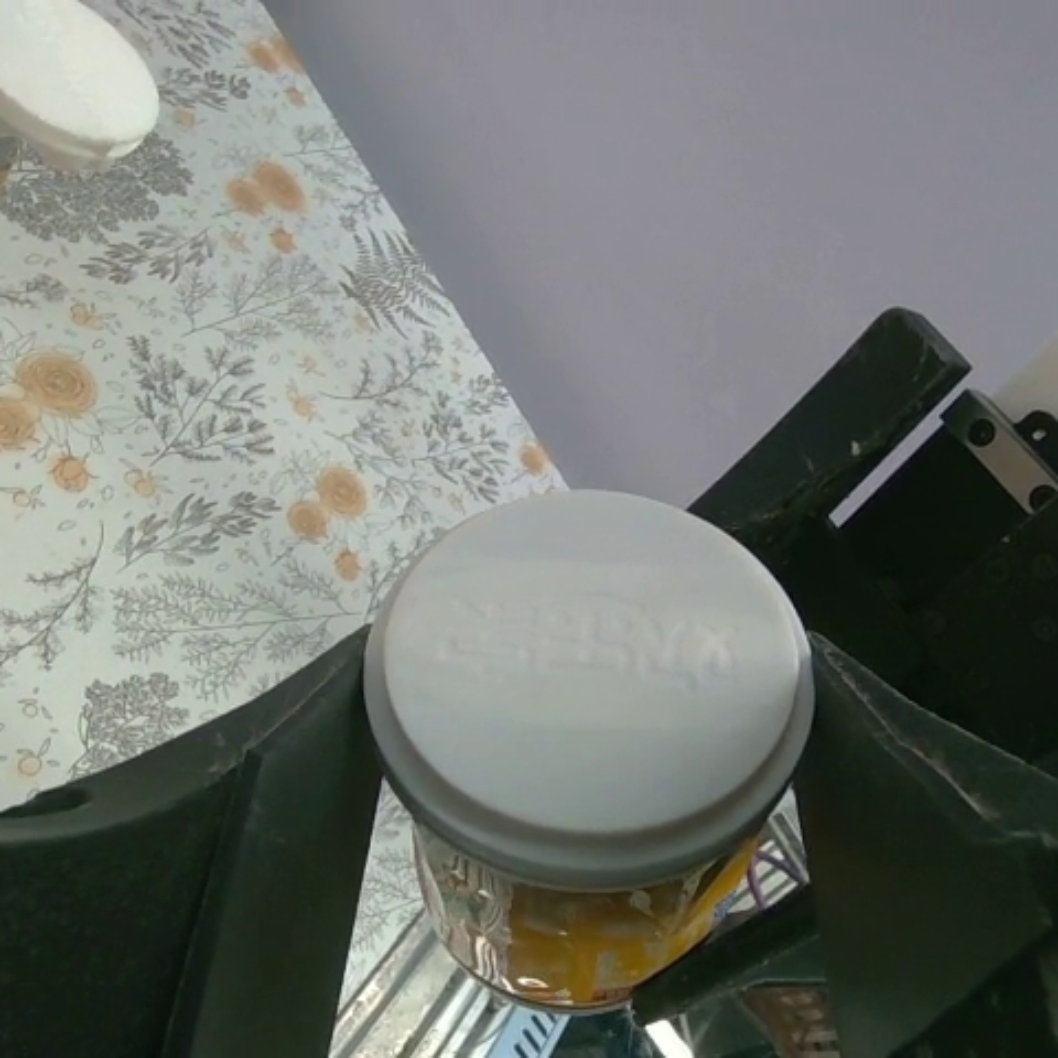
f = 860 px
teleop here, will the yellow can fit between the pads at 1.4 in open? Return a boolean.

false

Work out how far the yellow can is from the camera's viewpoint.

4.8 in

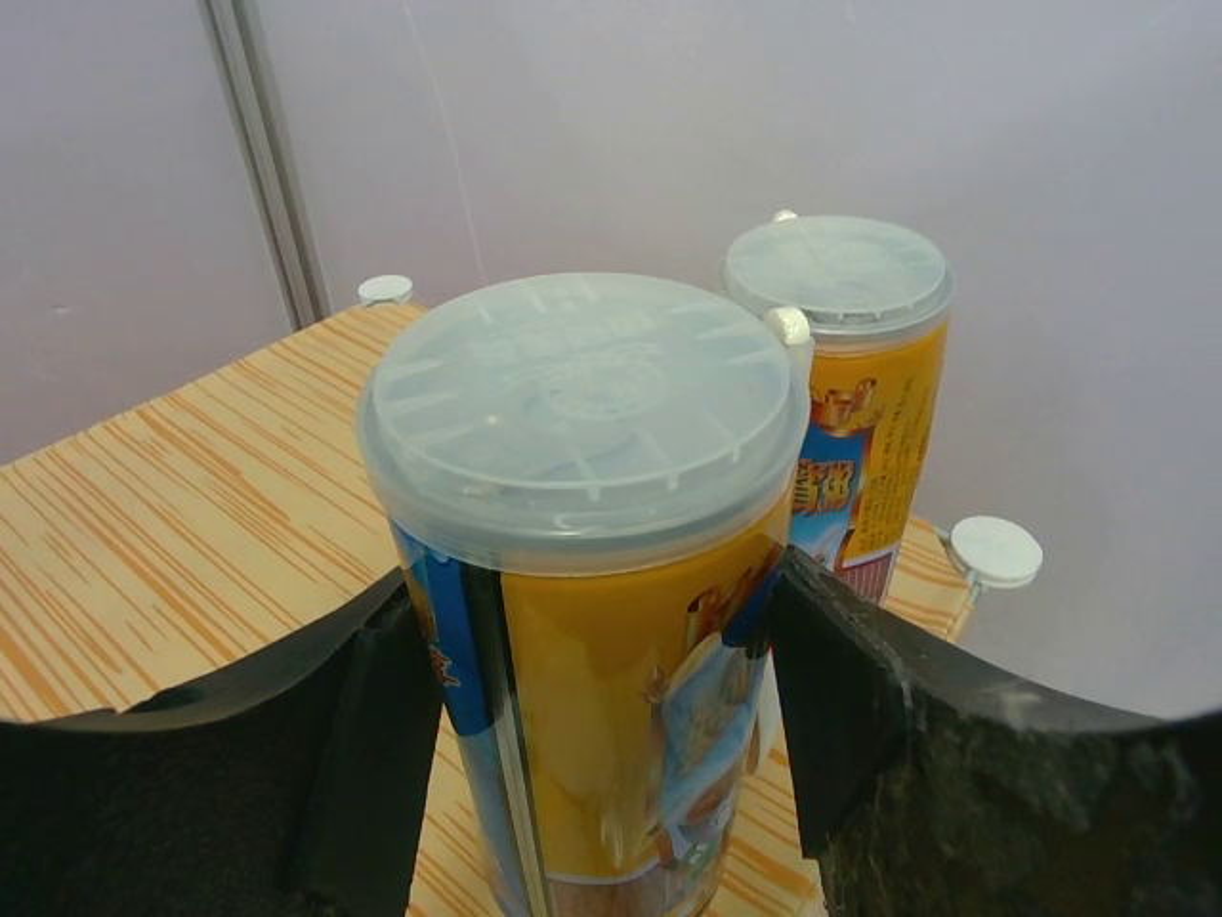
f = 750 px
teleop here, will the white corner knob fit between the pads at 2 in open? Return a boolean.

true

Work out how far the white corner knob is from the camera's viewpoint.

12.0 in

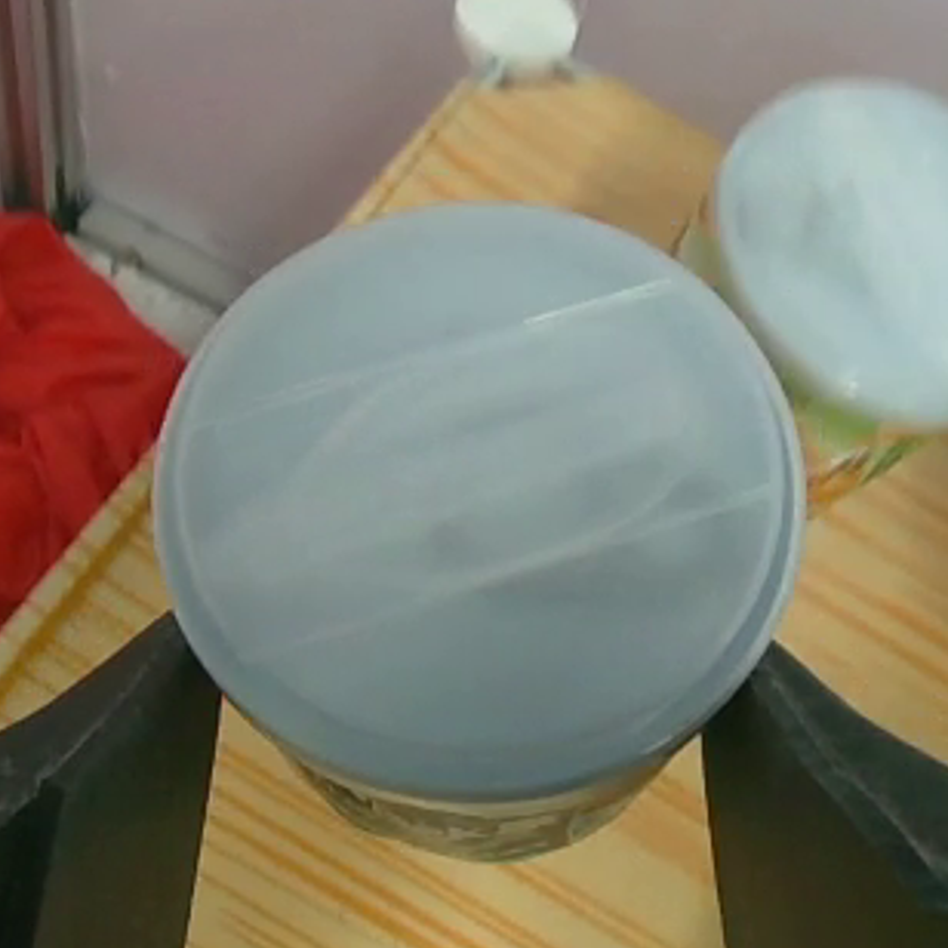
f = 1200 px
teleop here, will the lidded tin fit between the pads at 2 in open? Return a boolean.

false

Work out how far the lidded tin is from the camera's viewpoint.

5.0 in

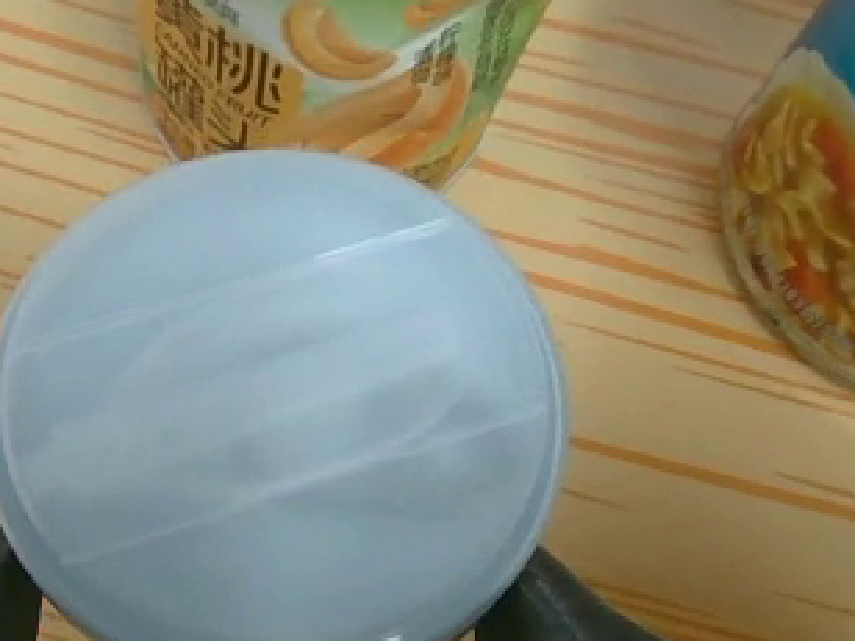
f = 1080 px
teleop here, will the short white-lidded can fit between the pads at 4.9 in open? Return a boolean.

true

Work out how far the counter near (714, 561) is from the camera's viewpoint.

7.4 in

